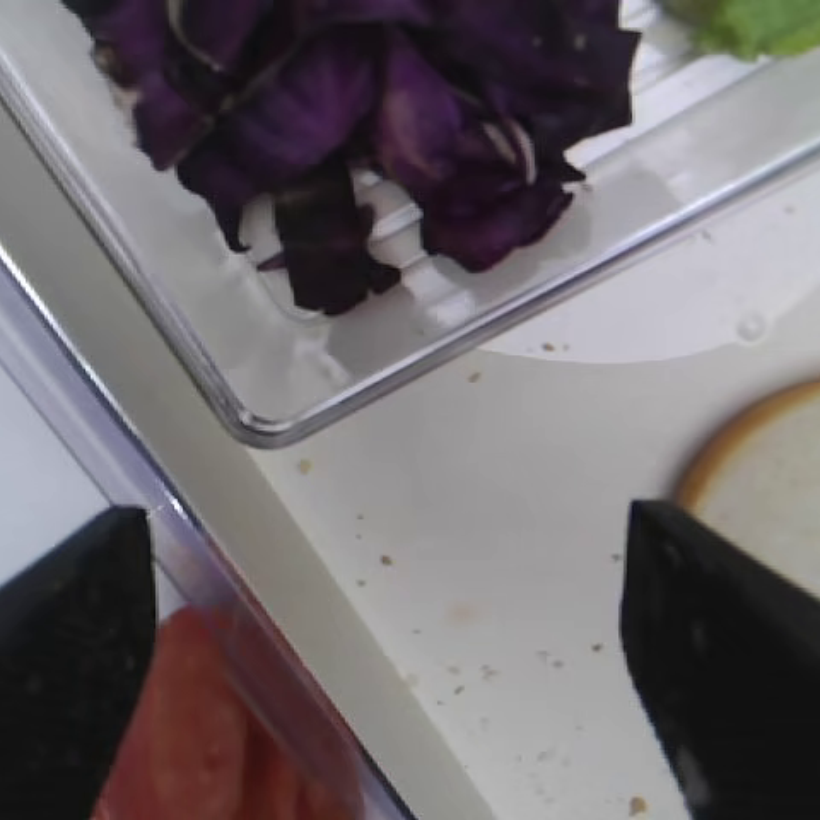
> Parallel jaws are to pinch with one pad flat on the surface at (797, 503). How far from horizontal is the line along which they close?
85°
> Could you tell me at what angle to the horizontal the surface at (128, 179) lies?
0°
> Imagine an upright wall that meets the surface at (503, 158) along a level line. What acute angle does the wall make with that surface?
66°
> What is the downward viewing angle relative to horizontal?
66°
